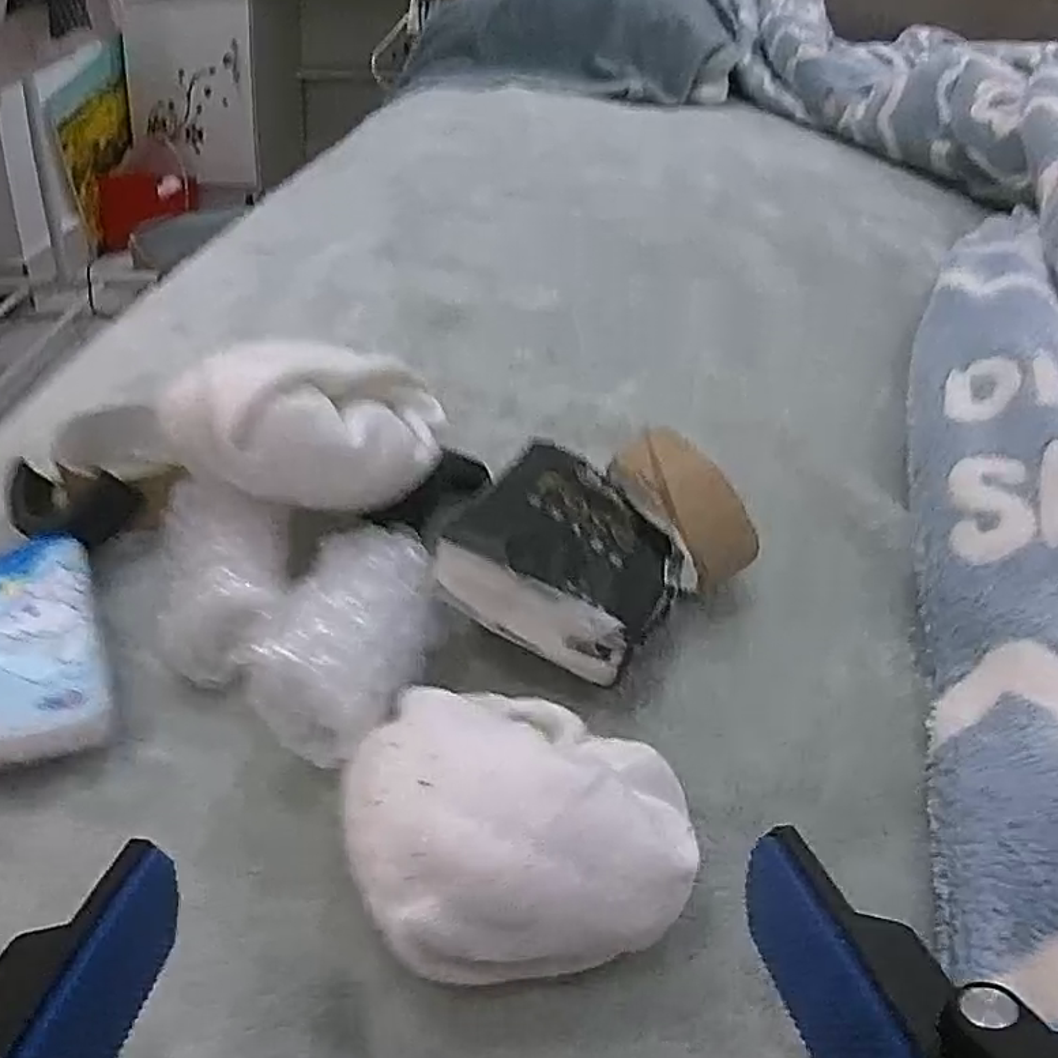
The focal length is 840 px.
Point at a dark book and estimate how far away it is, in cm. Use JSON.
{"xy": [548, 557], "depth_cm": 20.3}
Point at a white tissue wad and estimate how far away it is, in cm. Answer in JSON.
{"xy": [511, 846], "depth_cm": 13.9}
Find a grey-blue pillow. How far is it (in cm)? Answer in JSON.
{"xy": [586, 22], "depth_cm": 80.8}
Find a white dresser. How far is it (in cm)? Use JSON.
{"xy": [253, 22], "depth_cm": 130.9}
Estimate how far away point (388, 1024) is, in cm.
14.9
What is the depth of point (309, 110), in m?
1.637
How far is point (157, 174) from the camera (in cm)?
141.6
